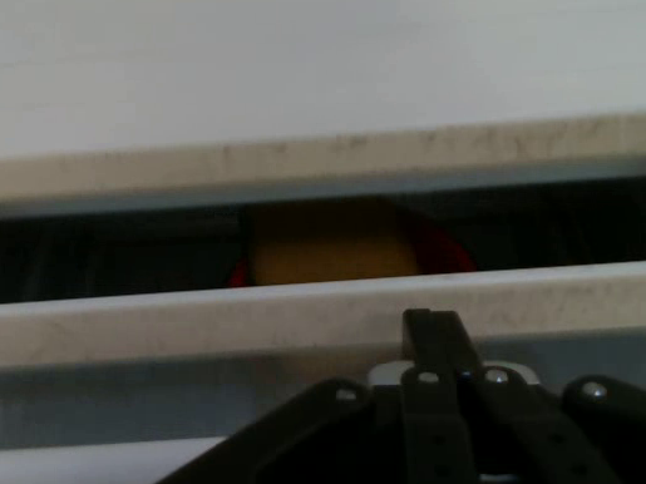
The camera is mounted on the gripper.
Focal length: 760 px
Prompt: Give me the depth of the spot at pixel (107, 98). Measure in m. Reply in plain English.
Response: The camera is separated from the spot at pixel (107, 98) by 0.250 metres.

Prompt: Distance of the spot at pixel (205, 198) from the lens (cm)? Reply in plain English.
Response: The spot at pixel (205, 198) has a depth from the camera of 24.6 centimetres.

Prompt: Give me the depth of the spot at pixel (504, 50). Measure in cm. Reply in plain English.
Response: The z-distance from the camera to the spot at pixel (504, 50) is 25.4 centimetres.

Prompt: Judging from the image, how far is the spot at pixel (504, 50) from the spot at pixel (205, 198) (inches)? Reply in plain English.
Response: The real-world distance between the spot at pixel (504, 50) and the spot at pixel (205, 198) is approximately 4.4 inches.

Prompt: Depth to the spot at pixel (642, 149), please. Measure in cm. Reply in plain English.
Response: Relative to the camera, the spot at pixel (642, 149) sits at a depth of 23.7 centimetres.

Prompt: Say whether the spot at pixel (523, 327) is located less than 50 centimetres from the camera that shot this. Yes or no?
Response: Yes

